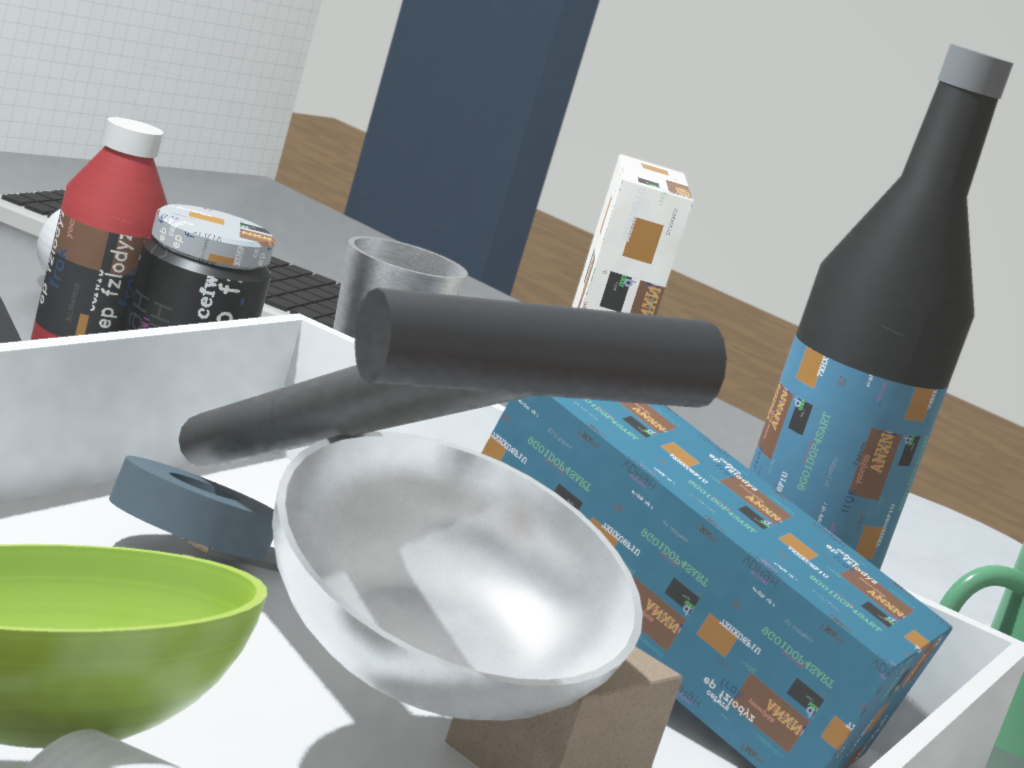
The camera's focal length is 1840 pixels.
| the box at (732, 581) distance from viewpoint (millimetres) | 745 |
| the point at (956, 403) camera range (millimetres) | 5327 |
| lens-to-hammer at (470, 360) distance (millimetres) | 519 |
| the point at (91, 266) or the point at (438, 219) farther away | point at (438, 219) |
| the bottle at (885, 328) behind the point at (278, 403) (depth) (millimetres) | 128 |
